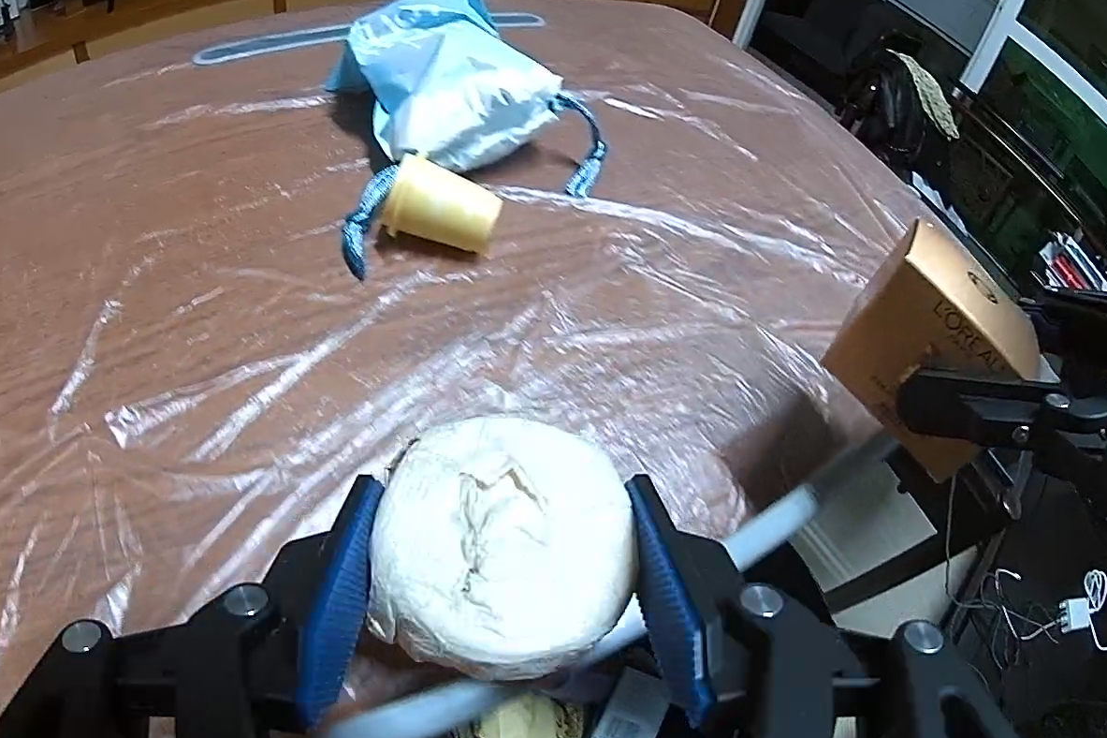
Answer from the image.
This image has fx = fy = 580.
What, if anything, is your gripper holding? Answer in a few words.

A round, white, wrinkled bundle

quick check: the pale blue drawstring bag located at [455, 95] or the table located at [132, 306] closer to cam? Reply in plain English.

The table is nearer the lens.

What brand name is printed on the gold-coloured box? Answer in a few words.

L'Oréal

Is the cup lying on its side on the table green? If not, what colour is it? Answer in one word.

Yellow

